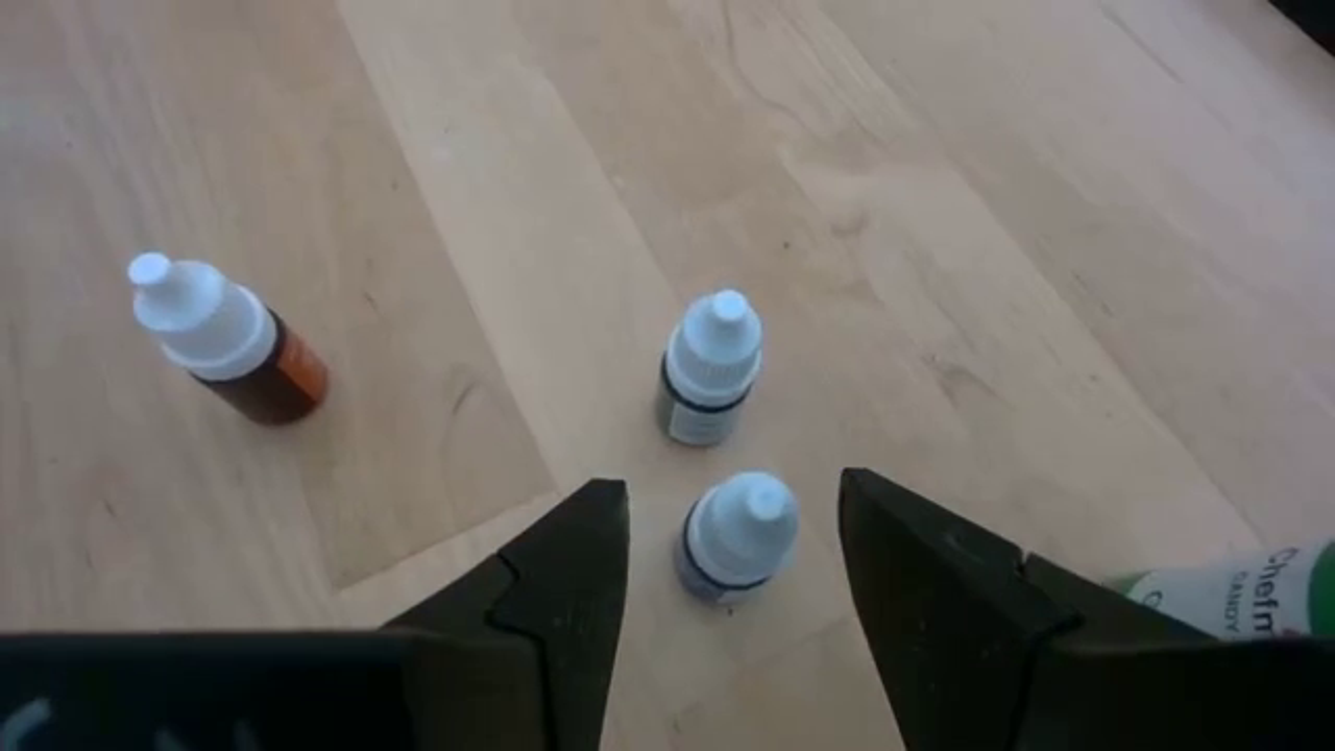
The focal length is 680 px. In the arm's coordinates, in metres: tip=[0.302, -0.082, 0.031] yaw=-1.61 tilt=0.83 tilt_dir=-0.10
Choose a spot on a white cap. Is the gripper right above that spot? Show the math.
White cap: at (205, 316)
Where the gripper would land: (735, 497)
Offset right in the picture ≈ -0.089 m
Offset up in the picture ≈ 0.027 m
Picture right, in the arm's axes = (cos(yaw), sin(yaw)) = (cos(-1.61), sin(-1.61)) = (-0.039, -0.999)
Picture up, in the arm's axes = (-sin(yaw), cos(yaw)) = (0.999, -0.039)
Move = offset right · picture right + offset up · picture up = -0.089 · (-0.039, -0.999) + 0.027 · (0.999, -0.039) = (0.030, 0.088) m
New position = tip + move = (0.302, -0.082) + (0.030, 0.088) = (0.332, 0.006) m
Distance to move = √(0.030² + 0.088²) = 0.093 m
Lined up (within 0.02 m)? 0.093 ≥ 0.02, so no
